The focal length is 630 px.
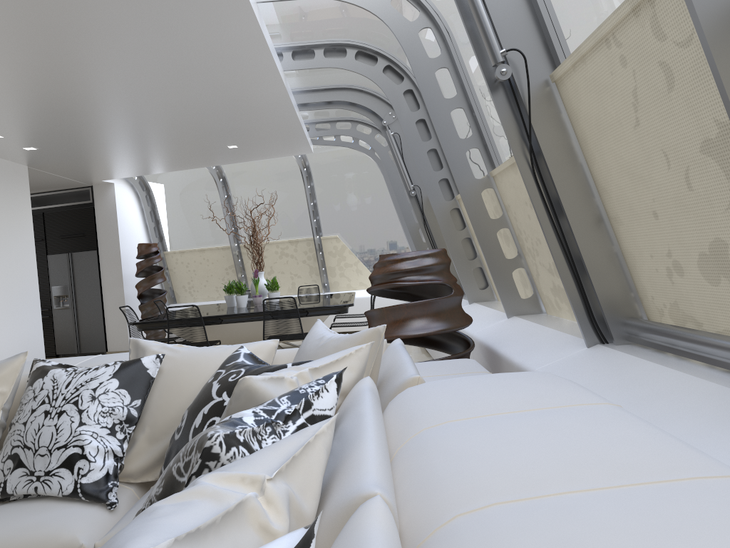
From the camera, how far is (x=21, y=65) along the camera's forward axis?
480cm

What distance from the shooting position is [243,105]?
6.49 m

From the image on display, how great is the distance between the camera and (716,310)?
2.14 metres

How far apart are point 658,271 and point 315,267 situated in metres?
9.07

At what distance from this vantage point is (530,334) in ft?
11.9

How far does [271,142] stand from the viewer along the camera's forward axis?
8.43 meters

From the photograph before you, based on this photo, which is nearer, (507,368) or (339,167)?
(507,368)

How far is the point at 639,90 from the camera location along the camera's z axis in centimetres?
208

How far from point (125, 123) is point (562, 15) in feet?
17.8

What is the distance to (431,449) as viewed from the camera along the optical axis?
3.78ft

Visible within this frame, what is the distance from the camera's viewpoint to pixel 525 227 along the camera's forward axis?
4.01 m

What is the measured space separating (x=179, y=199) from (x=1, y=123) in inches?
201

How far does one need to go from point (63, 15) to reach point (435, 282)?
288 centimetres

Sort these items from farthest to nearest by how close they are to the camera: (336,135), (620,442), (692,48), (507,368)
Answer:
(336,135) > (507,368) > (692,48) > (620,442)

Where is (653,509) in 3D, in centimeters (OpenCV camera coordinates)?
(35, 29, 77)

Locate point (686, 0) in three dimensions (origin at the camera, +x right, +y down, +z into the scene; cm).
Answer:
(66, -56, 130)

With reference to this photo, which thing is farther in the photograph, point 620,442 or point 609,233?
point 609,233

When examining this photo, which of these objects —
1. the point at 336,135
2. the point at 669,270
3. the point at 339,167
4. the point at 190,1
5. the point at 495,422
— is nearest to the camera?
the point at 495,422

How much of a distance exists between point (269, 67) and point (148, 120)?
2.08 meters

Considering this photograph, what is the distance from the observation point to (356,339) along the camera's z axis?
211 cm

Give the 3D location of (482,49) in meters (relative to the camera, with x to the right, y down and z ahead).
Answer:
(0.53, -1.00, 2.82)

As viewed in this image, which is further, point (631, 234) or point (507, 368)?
point (507, 368)

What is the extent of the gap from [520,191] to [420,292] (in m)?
0.87
